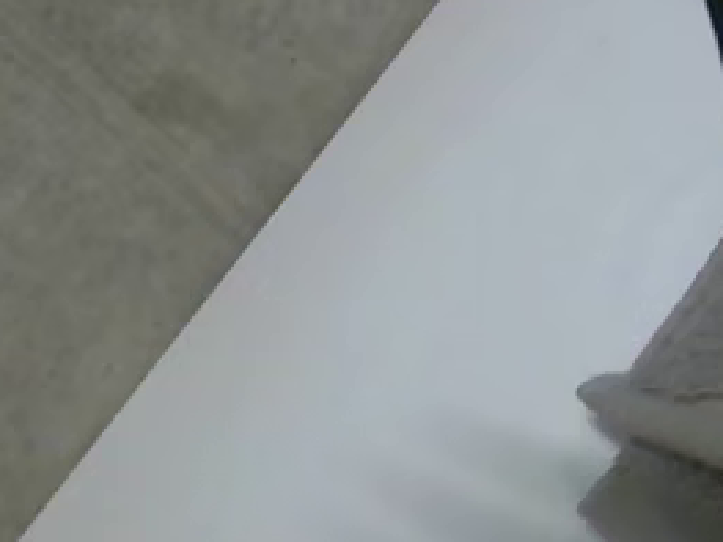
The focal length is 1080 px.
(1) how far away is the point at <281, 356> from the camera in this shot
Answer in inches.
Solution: 22.1 in
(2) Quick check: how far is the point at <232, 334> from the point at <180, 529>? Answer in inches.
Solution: 6.0 in
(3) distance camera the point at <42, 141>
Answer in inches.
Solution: 26.5 in
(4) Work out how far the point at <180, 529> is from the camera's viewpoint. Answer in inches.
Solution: 20.2 in
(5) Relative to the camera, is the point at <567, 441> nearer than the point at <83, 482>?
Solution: yes
